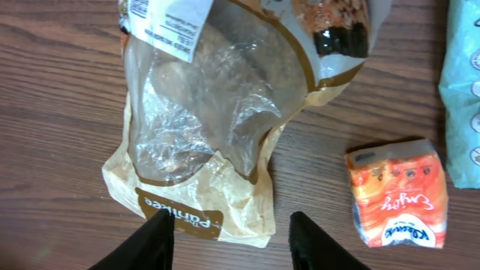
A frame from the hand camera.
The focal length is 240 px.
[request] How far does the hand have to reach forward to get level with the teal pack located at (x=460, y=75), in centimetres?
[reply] Looks like 5.8 cm.
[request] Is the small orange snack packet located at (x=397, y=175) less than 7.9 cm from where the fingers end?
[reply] No.
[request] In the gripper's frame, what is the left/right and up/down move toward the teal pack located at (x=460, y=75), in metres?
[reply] Go 0.118 m right and 0.046 m up.
